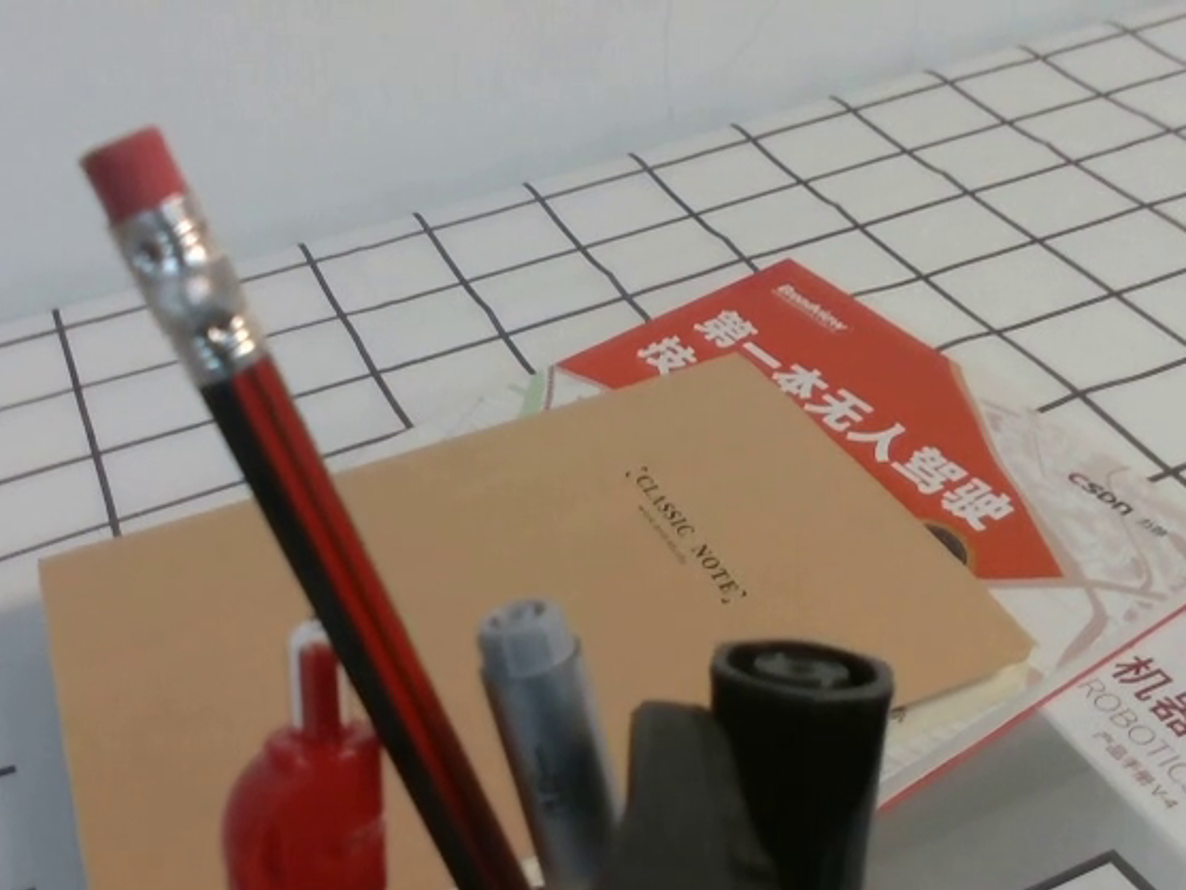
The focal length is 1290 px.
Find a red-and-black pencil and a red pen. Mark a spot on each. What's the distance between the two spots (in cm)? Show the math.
Red-and-black pencil: at (282, 514), depth ≈ 11.5 cm
Red pen: at (309, 854), depth ≈ 12.4 cm
Gap in the image plane ≈ 3.3 cm
Depth gap = 12.4 − 11.5 = 0.9 cm
Total distance = √(gap in the image plane² + depth gap²) = √(3.3² + 0.9²) = 3.4 cm
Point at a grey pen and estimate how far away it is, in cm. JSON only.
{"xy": [548, 727], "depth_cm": 12.5}
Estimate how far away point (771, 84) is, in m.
0.544
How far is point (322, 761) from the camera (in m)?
0.122
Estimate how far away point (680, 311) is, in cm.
42.3
